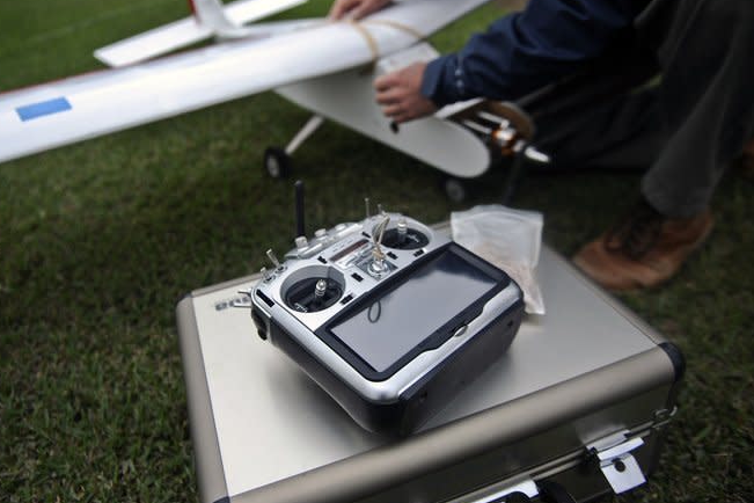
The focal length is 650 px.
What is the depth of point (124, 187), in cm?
118.4
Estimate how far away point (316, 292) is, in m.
0.567
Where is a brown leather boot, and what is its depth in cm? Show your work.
Location: (643, 248)
Opposite edges: (582, 270), (712, 223)
Apparent size = sqrt((712 - 582)**2 + (270 - 223)**2) = 138 px
True size ~ 19.1 cm
Distance = focal length * true size / apparent size = 650 * 19.1 / 138 = 90.0 cm
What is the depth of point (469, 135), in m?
0.950
